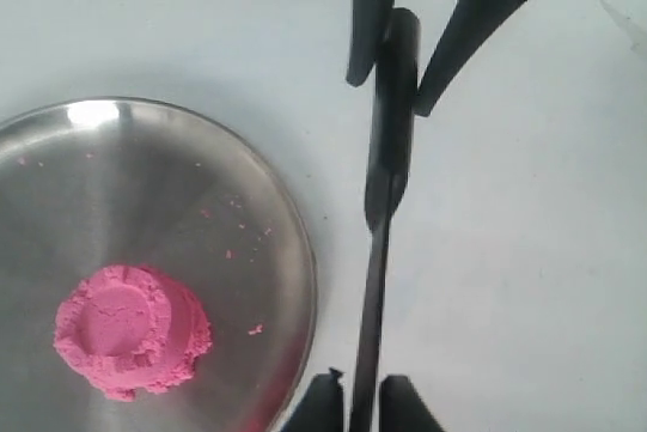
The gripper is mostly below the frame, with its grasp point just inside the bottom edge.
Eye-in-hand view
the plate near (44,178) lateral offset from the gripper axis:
0.202 m to the left
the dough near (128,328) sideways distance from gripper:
0.125 m to the left
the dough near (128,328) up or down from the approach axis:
down
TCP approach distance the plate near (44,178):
0.277 m
